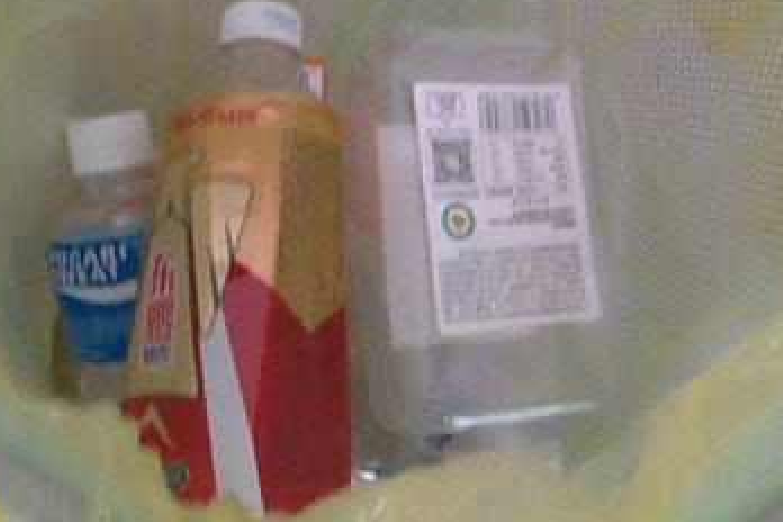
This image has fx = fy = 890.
Tell me the distance from the camera to the white label at pixel (509, 221).
(A) 300 mm
(B) 182 mm
A

what length is the white label at pixel (509, 221)
(A) 155 mm
(B) 45 mm
(C) 83 mm
C

What's the depth to the blue-labelled bottle at pixel (97, 241)?
(A) 321 mm
(B) 499 mm
A

distance the blue-labelled bottle at pixel (97, 241) and the white label at pixel (509, 221)
(A) 44 mm
(B) 81 mm
(C) 150 mm
C

